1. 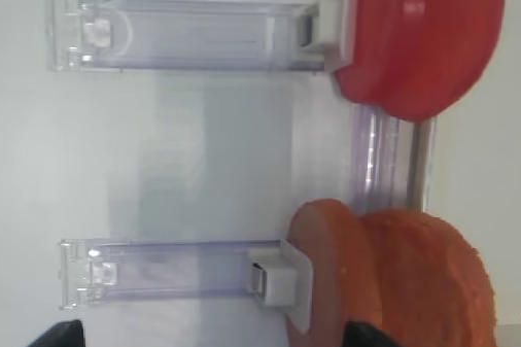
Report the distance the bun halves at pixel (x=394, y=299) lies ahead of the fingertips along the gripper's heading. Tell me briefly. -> Estimated 4.5 inches.
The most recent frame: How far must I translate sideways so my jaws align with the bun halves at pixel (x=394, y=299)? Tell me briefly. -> For the bun halves at pixel (x=394, y=299): 3.6 inches right.
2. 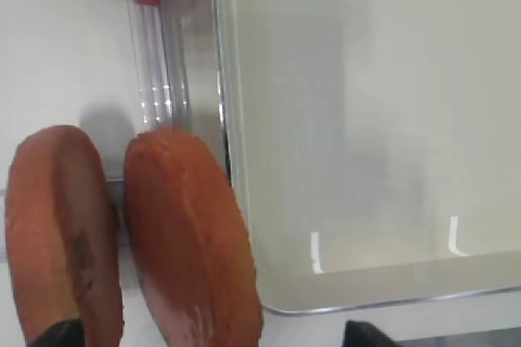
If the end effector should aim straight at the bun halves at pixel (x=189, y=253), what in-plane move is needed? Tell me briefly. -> About 0.3 inches left and 0.1 inches up.
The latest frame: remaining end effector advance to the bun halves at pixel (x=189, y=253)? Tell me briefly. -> 1.8 inches or so.
